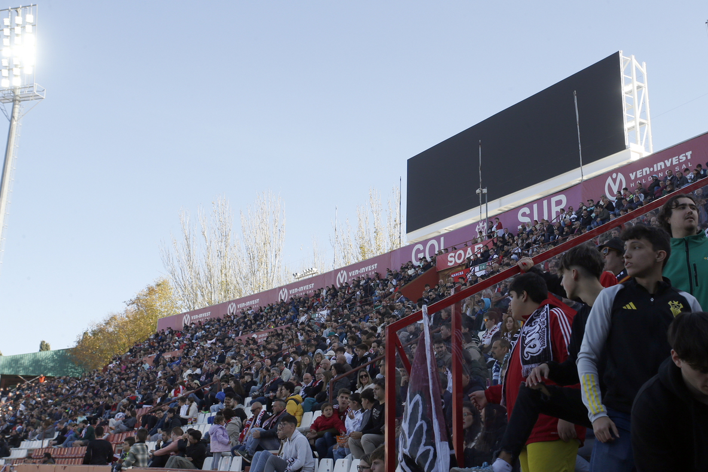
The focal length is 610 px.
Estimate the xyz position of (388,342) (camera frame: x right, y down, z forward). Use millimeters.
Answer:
(229, 710, 4039)

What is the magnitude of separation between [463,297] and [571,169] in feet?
69.6

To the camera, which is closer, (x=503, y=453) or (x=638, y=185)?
(x=503, y=453)

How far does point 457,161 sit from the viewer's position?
28265mm

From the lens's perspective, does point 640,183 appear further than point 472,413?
Yes

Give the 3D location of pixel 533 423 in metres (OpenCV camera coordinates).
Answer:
(0.84, 0.88, 2.84)

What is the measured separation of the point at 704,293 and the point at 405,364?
1.81 metres

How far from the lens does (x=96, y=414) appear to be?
20.2m

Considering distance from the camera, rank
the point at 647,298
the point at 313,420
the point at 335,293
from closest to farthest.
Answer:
the point at 647,298
the point at 313,420
the point at 335,293

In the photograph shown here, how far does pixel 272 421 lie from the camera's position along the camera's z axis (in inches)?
352

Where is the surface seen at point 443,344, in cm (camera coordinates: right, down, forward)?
(56, 68, 379)

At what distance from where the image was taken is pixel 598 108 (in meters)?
22.7

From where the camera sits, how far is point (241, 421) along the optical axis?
10.2 metres

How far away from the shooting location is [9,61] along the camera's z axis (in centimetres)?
3099

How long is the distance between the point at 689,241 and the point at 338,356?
319 inches

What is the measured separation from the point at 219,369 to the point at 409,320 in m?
16.0

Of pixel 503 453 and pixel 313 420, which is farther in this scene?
pixel 313 420

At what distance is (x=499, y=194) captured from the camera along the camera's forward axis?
25.7 m

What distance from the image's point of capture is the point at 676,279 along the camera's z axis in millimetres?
3101

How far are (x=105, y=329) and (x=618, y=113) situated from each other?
46275 millimetres

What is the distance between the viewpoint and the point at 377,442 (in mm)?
6215

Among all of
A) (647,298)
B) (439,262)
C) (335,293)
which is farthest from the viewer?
(335,293)

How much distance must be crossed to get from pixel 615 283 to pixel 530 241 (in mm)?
13401
